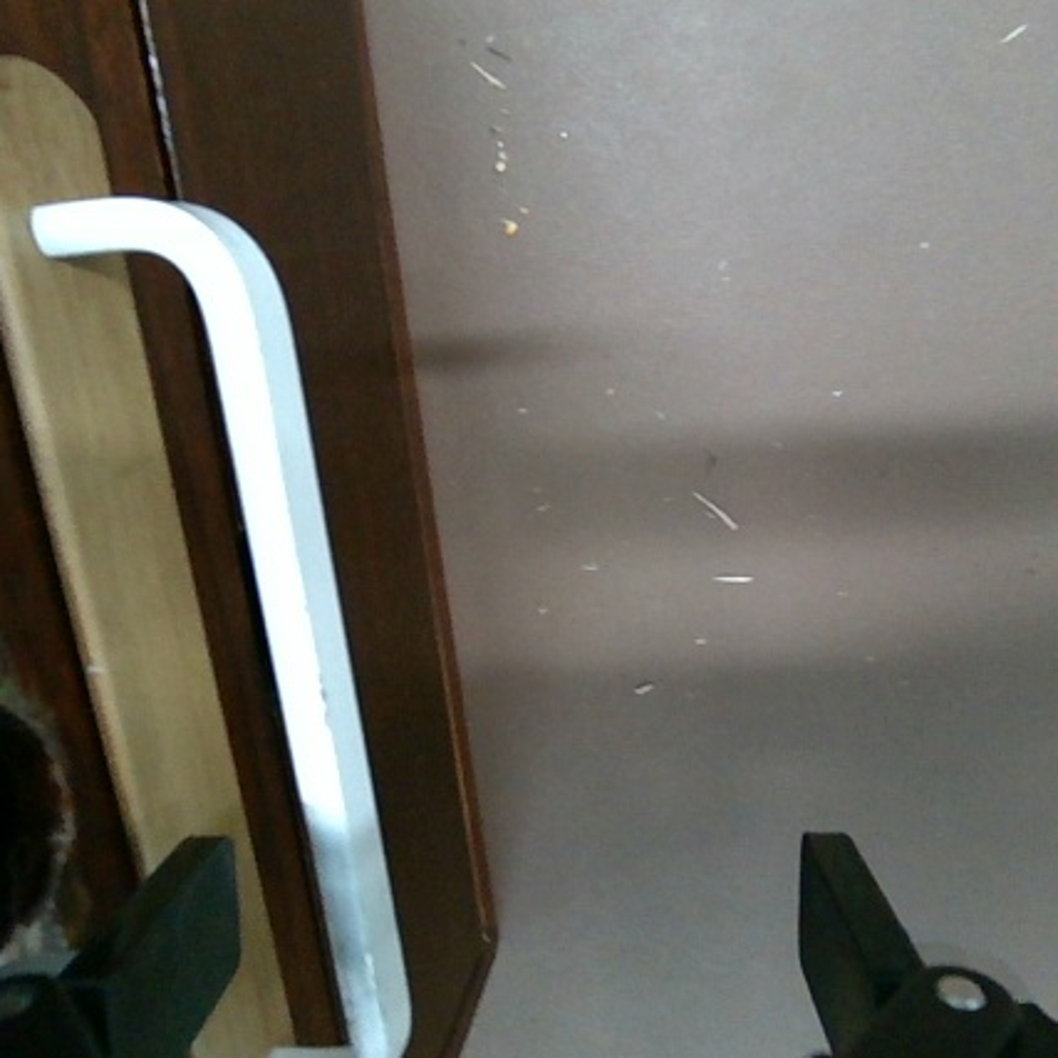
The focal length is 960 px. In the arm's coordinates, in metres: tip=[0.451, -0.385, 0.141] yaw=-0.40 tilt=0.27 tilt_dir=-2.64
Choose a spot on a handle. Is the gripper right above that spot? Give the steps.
Handle: at (288, 598)
Spot straight below the gripper: (623, 574)
Offset right in the image ≈ -0.035 m
Offset up in the image ≈ 0.050 m (measured in the arm's xy plane; from this camera angle, the point appears below the landing spot)
Image right, in the arm's axes = (cos(yaw), sin(yaw)) = (cos(-0.40), sin(-0.40)) = (0.921, -0.389)
Image up, in the arm's axes = (-sin(yaw), cos(yaw)) = (0.389, 0.921)
Move = offset right * image right + offset up * image up = -0.035 * (0.921, -0.389) + 0.050 * (0.389, 0.921) = (-0.013, 0.060) m
New position = tip + move = (0.451, -0.385) + (-0.013, 0.060) = (0.438, -0.325) m
Length of the move = sqrt((-0.013)^2 + 0.060^2) = 0.061 m
Lined up (within 0.02 m)? 0.061 >= 0.02, so no
